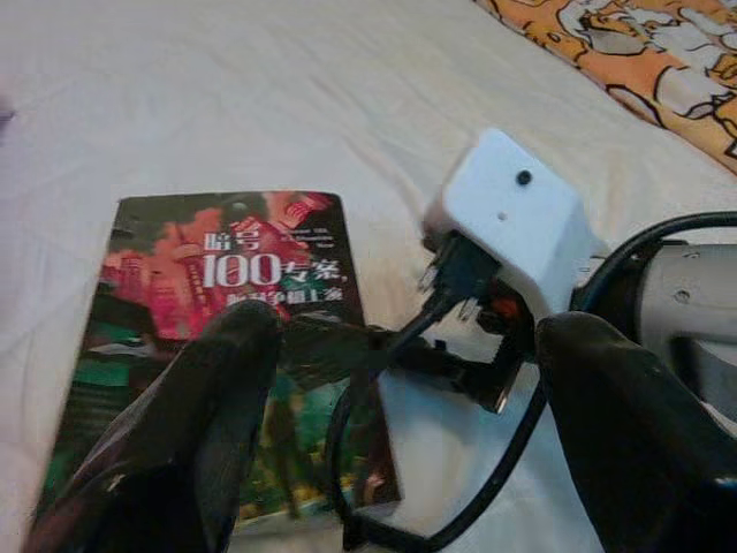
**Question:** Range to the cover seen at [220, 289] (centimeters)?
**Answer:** 24.2 cm

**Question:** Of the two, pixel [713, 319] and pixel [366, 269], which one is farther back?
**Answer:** Pixel [366, 269]

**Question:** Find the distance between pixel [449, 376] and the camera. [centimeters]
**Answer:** 22.0 cm

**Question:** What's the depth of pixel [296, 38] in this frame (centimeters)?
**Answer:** 50.3 cm

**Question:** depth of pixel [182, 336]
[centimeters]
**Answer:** 22.1 cm

